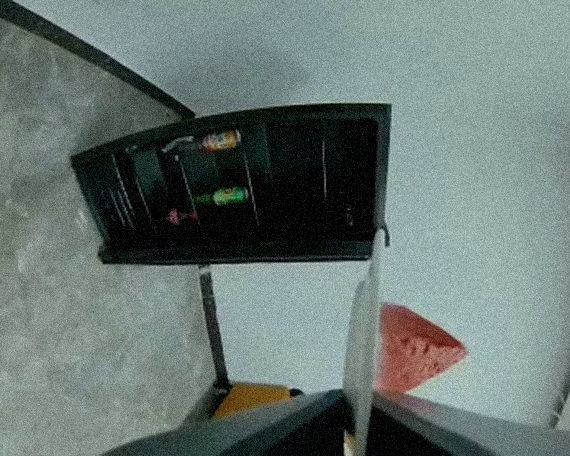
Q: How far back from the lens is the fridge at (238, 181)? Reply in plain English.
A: The camera sees the fridge at (238, 181) at a depth of 36.1 inches.
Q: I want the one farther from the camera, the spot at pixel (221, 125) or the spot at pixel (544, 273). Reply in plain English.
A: Depth comparison of the spot at pixel (221, 125) and the spot at pixel (544, 273): the farther is the spot at pixel (544, 273).
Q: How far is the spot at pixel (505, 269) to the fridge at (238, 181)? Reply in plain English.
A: The distance from the spot at pixel (505, 269) to the fridge at (238, 181) is 55.9 inches.
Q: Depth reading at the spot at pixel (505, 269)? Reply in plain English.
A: The camera sees the spot at pixel (505, 269) at a depth of 39.5 inches.
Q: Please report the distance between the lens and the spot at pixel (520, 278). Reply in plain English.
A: The distance from the camera to the spot at pixel (520, 278) is 38.3 inches.
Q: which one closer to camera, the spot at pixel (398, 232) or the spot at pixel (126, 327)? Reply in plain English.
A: In the depth comparison of the spot at pixel (398, 232) and the spot at pixel (126, 327), the closer one is the spot at pixel (126, 327).
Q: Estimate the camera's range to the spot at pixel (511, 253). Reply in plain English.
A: The depth of the spot at pixel (511, 253) is 39.1 inches.
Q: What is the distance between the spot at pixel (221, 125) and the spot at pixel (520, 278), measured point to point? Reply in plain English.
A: The direct distance between the spot at pixel (221, 125) and the spot at pixel (520, 278) works out to 62.8 inches.
